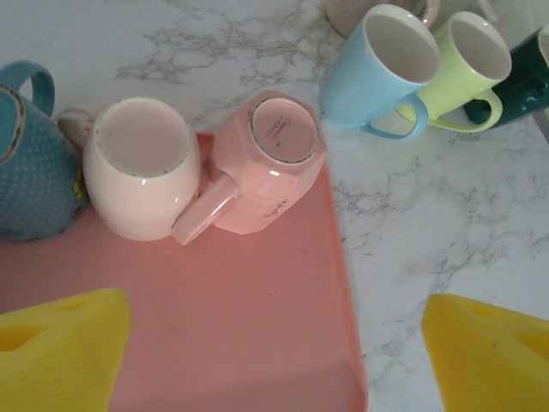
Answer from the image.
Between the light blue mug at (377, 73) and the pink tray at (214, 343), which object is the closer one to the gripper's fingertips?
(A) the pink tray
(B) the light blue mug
A

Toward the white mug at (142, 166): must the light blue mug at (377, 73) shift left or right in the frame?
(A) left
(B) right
A

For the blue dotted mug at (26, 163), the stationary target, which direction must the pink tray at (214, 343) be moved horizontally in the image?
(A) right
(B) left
B

